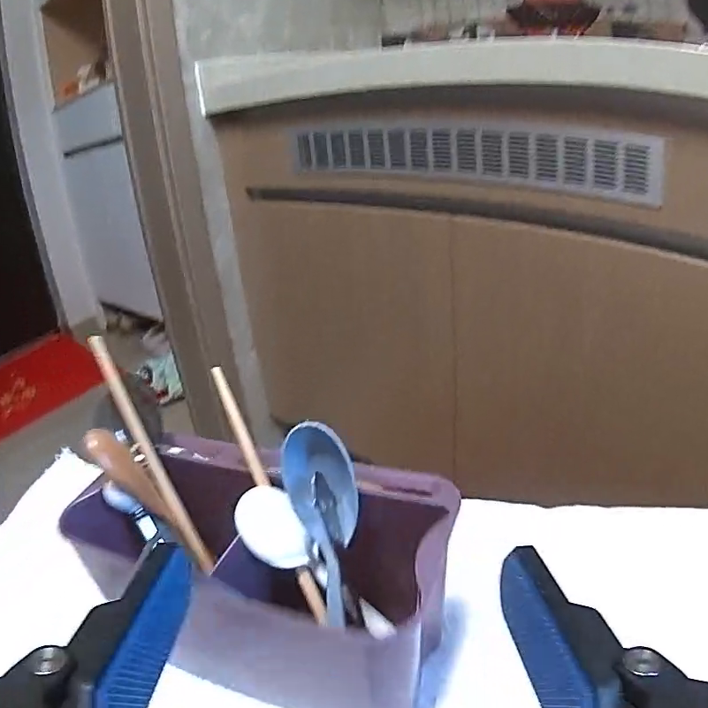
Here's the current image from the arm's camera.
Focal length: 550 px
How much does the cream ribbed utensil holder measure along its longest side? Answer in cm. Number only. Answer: No cream ribbed utensil holder in view.
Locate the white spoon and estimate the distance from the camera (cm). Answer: (269,524), 25.4 centimeters
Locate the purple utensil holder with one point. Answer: (305,646)
